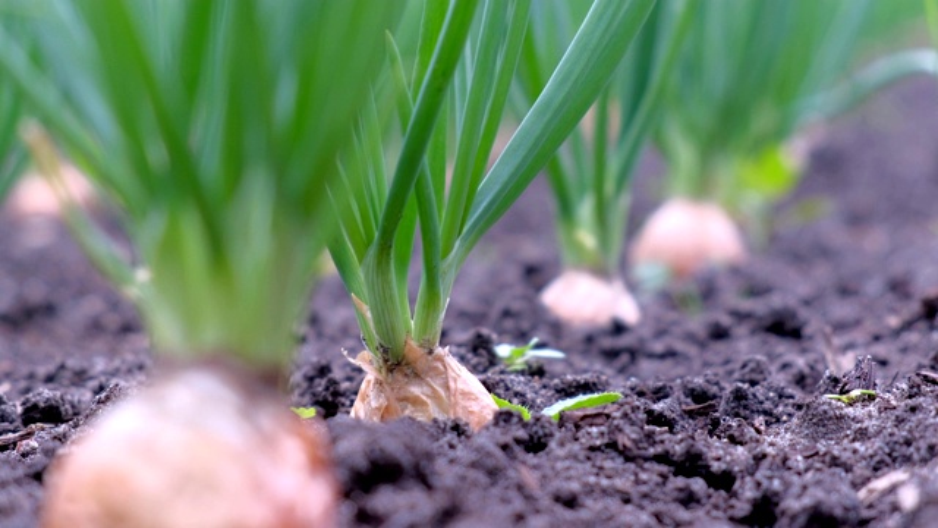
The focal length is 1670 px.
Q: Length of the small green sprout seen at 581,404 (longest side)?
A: 25 millimeters
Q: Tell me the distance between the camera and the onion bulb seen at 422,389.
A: 500 millimeters
